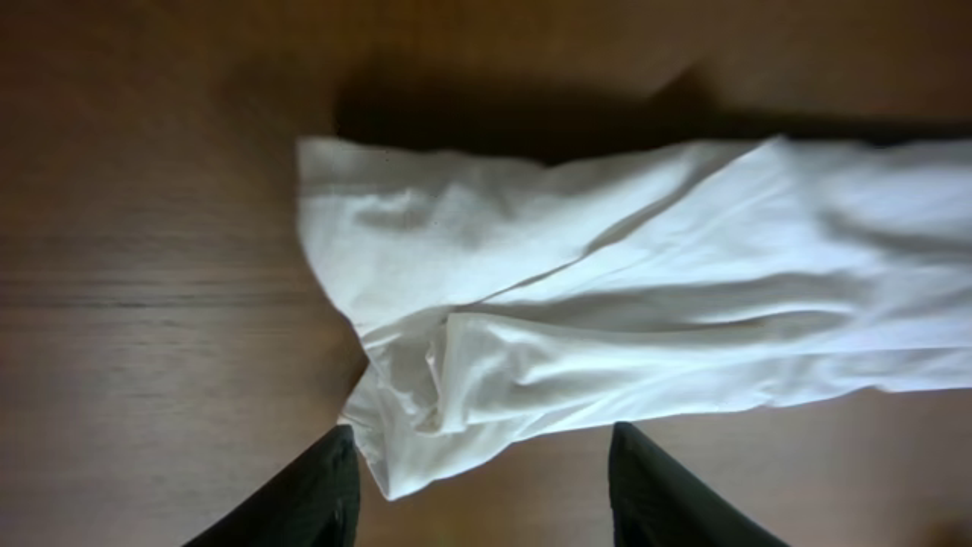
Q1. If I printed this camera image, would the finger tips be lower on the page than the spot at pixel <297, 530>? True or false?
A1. False.

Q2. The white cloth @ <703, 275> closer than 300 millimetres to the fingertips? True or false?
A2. True.

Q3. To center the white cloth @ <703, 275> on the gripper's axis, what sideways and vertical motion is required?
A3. Right by 94 millimetres, down by 22 millimetres.

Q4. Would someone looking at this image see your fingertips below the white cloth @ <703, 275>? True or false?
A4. True.

